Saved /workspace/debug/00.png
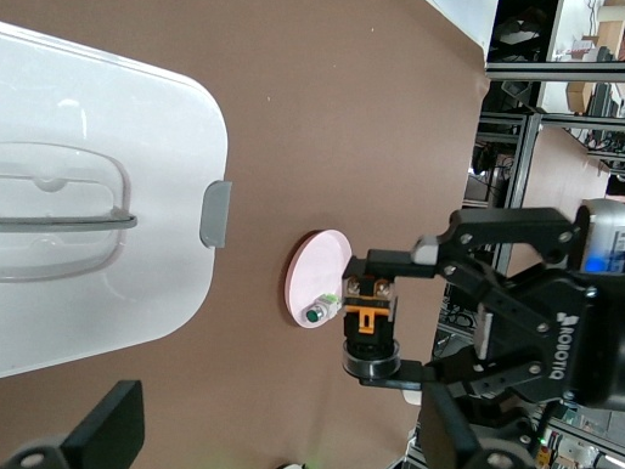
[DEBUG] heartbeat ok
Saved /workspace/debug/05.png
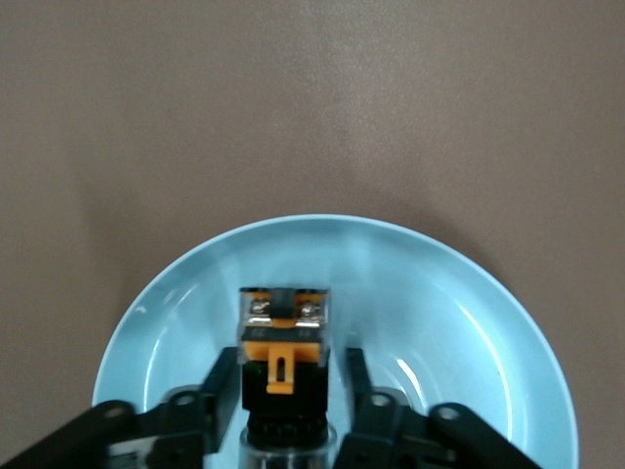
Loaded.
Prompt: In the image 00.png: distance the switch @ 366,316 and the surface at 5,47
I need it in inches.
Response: approximately 11 inches

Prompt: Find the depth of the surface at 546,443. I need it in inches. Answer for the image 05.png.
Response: approximately 6 inches

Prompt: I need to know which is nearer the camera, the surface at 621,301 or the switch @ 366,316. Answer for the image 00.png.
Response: the surface at 621,301

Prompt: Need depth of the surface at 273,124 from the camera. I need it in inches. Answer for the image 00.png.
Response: approximately 27 inches

